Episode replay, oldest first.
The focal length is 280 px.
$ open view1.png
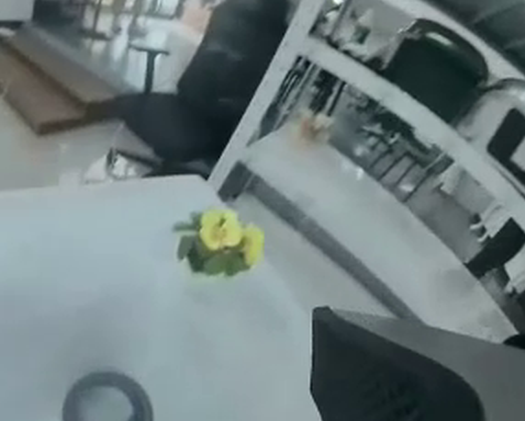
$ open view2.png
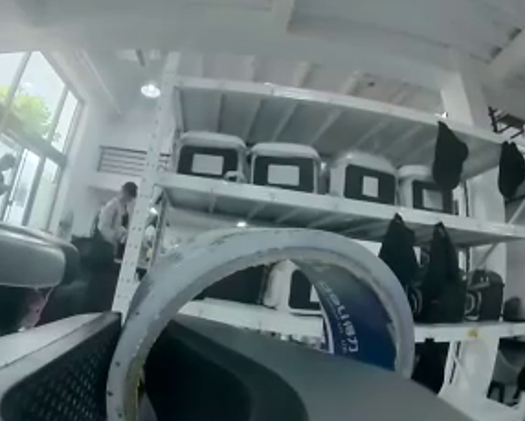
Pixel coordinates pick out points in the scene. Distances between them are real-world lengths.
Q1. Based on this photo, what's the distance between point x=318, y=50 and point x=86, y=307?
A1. 215.6 cm

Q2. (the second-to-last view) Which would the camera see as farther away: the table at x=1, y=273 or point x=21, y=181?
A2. Point x=21, y=181

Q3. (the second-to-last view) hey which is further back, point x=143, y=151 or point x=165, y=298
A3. Point x=143, y=151

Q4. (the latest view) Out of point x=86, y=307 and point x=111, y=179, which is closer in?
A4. Point x=86, y=307

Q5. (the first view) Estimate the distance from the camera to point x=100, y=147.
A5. 141.8 cm

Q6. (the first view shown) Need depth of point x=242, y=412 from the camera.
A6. 35.5 cm

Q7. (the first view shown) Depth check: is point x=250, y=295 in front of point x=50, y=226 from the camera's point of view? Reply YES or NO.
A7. NO

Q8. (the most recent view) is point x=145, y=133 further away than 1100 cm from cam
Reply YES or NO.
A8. NO

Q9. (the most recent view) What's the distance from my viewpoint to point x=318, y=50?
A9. 185.3 cm

